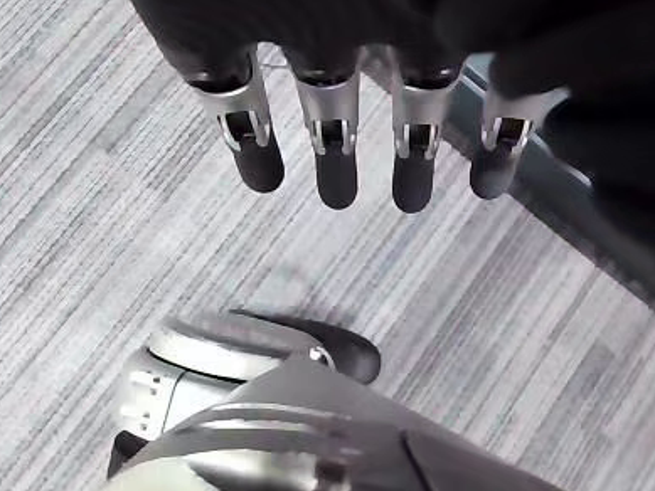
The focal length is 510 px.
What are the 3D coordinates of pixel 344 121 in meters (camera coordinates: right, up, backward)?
(0.006, 0.035, -0.156)

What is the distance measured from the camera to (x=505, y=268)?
0.585 m

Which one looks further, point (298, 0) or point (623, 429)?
point (623, 429)

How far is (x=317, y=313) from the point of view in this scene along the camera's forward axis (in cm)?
57.2

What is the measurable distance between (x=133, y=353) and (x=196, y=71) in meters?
0.496

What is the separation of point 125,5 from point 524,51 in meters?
0.649

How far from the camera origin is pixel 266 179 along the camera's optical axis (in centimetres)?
16.7

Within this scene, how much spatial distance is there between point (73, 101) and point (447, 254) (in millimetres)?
432

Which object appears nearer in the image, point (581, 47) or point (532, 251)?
point (581, 47)

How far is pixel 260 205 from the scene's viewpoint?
1.941ft

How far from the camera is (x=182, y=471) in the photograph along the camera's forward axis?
139 mm

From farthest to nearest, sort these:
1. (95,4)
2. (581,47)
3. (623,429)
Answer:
(95,4) → (623,429) → (581,47)

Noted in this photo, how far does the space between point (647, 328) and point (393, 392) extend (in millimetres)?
328

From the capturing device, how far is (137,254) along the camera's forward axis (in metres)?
0.576

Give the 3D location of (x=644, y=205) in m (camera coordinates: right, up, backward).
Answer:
(0.046, 0.006, -0.070)

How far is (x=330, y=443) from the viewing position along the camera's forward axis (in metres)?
0.139

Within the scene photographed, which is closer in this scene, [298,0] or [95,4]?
[298,0]

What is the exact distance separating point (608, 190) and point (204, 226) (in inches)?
21.22

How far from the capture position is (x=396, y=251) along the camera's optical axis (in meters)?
0.586

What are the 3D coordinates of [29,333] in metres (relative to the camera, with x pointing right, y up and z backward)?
(-0.301, -0.093, -0.556)

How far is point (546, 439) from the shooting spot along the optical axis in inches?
21.58

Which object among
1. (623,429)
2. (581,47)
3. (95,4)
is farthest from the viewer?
(95,4)

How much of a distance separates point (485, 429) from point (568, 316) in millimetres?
169
